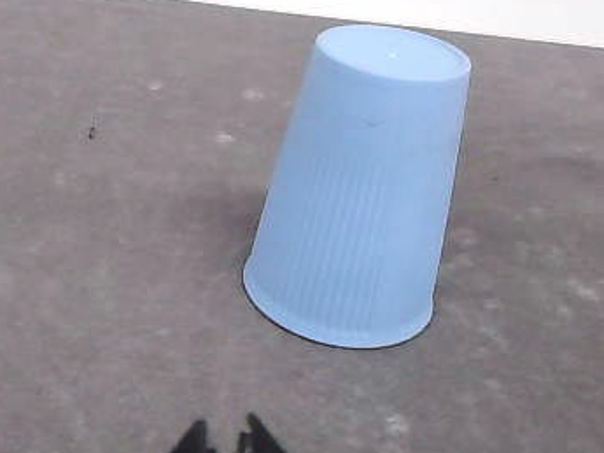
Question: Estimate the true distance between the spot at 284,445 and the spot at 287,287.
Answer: 71 millimeters.

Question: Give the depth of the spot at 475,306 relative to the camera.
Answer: 364 millimeters.

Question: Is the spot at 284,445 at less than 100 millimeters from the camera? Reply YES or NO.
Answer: NO.

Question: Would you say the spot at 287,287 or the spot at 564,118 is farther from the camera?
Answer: The spot at 564,118.

